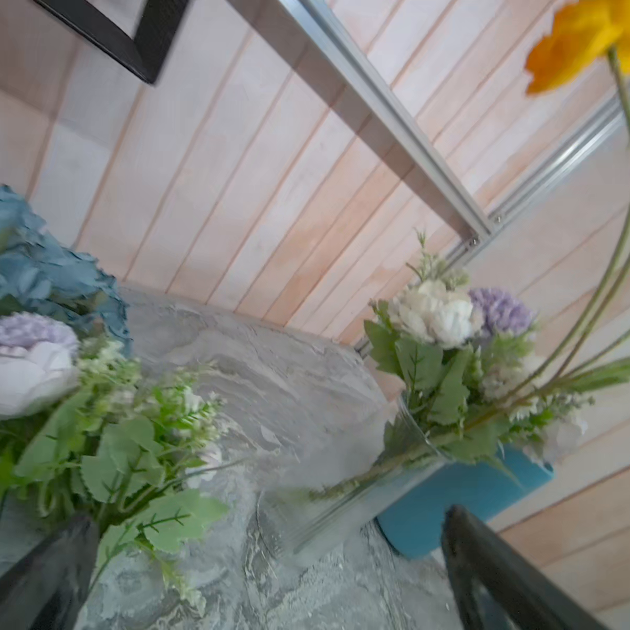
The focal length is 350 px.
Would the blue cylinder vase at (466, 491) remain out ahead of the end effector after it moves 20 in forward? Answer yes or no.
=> No
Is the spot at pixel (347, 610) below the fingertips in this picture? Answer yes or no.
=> Yes
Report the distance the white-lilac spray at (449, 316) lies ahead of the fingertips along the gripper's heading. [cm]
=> Approx. 16.4 cm
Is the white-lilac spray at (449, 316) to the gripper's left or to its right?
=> Right
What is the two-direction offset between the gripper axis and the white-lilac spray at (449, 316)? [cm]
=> Right: 13.3 cm, down: 2.0 cm
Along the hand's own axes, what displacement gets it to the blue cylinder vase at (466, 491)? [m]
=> Right: 0.248 m, down: 0.275 m, forward: 0.235 m
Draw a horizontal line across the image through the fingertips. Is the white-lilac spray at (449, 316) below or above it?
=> Above
